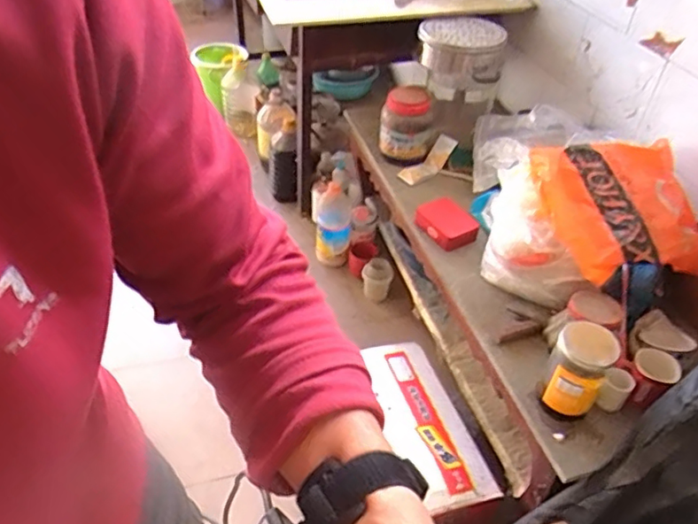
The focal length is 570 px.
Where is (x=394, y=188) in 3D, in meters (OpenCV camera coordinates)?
(0.126, -0.202, 1.564)

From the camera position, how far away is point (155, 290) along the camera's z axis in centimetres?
35.1

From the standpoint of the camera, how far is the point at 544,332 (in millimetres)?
1108

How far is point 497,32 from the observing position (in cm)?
152.1

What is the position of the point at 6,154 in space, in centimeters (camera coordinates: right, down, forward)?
(-12.2, -3.8, 20.2)

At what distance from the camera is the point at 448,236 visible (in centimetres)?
130.4

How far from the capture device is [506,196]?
1.23 metres

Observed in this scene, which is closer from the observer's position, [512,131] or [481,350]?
[481,350]

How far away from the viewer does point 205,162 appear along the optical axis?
0.30 m

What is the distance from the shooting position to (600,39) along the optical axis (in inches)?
56.29

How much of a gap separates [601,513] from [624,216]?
1.680 feet

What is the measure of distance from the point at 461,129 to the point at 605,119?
0.41m

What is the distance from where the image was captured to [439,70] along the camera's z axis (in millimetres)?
1533

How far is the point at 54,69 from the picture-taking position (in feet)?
0.65

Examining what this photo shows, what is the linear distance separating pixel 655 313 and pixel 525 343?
0.797 ft

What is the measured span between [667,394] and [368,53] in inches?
48.63

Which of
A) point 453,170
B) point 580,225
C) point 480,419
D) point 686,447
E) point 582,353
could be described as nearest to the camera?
point 686,447

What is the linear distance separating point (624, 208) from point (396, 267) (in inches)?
31.95

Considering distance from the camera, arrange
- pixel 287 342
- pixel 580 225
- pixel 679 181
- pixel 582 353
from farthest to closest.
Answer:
pixel 679 181 > pixel 580 225 > pixel 582 353 > pixel 287 342

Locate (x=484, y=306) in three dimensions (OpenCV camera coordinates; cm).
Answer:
(29.3, 9.6, 121.8)

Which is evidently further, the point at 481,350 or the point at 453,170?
the point at 453,170

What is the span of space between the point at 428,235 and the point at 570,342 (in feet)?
1.66
